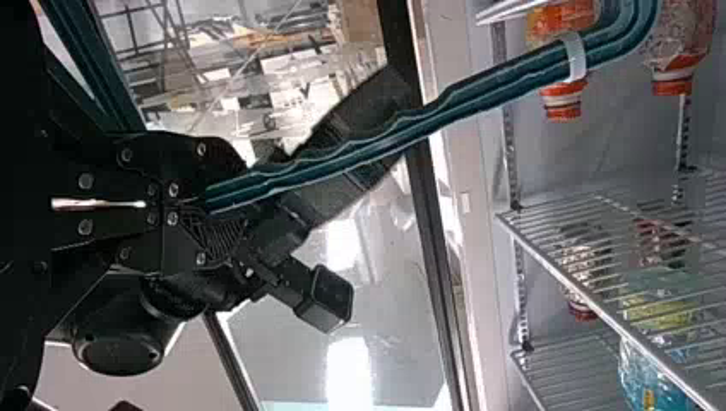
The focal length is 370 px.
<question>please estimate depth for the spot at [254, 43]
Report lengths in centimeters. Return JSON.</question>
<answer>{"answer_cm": 55.5}</answer>
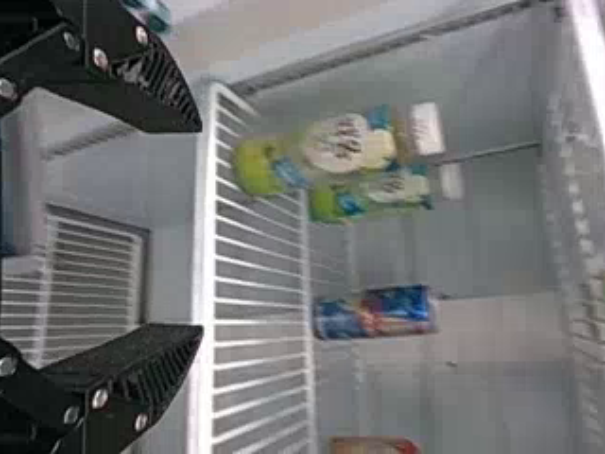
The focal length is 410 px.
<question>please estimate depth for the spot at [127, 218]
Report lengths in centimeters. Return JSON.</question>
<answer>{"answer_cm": 78.4}</answer>
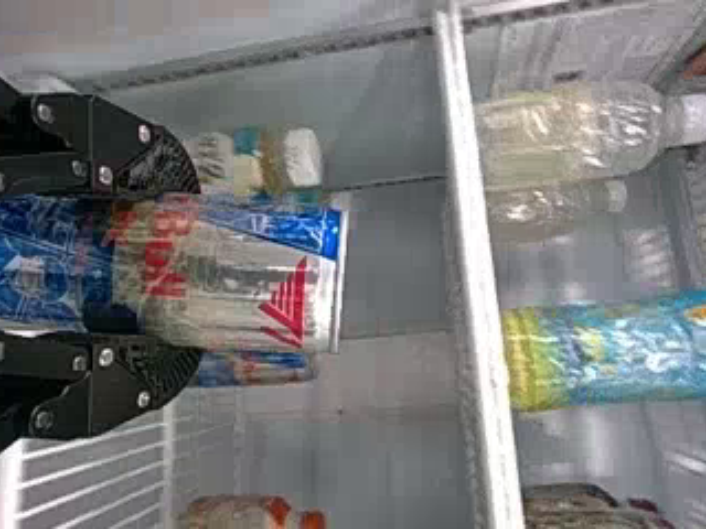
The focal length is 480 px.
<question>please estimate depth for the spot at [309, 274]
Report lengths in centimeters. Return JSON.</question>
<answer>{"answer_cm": 15.0}</answer>
